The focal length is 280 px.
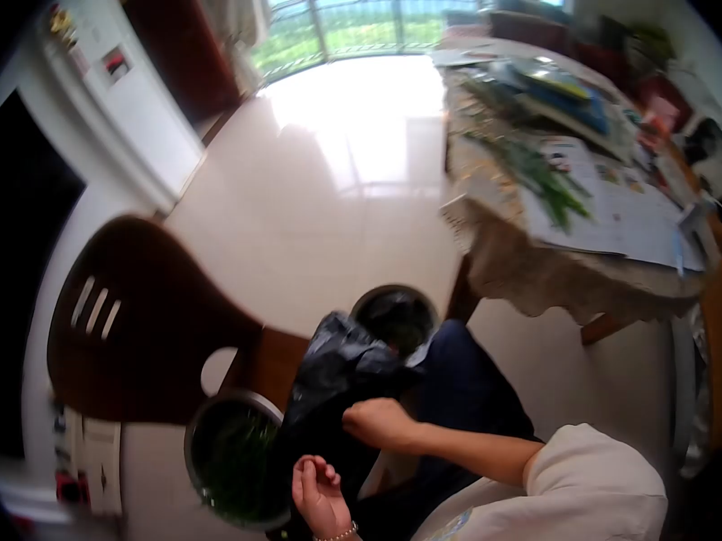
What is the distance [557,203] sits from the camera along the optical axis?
1.109 feet

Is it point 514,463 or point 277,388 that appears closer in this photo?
point 514,463

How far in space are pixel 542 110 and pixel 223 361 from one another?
97.7 cm

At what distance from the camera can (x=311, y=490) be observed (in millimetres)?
254

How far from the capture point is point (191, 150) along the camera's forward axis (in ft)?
5.338

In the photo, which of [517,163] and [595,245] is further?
[517,163]

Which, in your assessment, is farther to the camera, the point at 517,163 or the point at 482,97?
the point at 482,97

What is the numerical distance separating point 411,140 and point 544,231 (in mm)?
3474

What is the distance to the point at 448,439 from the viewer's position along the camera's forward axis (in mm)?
295

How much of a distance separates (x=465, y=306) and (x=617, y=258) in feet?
1.379

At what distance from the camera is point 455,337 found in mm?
546

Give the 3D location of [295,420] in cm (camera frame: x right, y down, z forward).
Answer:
(-10.9, 24.2, 39.6)

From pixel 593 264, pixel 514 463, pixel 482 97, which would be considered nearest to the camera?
pixel 514 463

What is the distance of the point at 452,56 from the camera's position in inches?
25.04

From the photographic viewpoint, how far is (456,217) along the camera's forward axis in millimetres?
410

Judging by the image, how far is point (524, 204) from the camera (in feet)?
1.159

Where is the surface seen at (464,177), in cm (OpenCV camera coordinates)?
(16.1, -14.9, 40.1)

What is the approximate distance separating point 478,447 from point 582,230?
0.340 metres

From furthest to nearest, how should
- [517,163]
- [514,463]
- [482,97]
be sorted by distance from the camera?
[482,97] → [517,163] → [514,463]

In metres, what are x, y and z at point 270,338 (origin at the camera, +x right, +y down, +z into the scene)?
(-0.226, 0.166, 0.652)

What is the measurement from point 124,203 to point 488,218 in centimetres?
194.4

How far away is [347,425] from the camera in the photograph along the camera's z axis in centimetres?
38.1

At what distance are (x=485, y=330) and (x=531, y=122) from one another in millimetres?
914
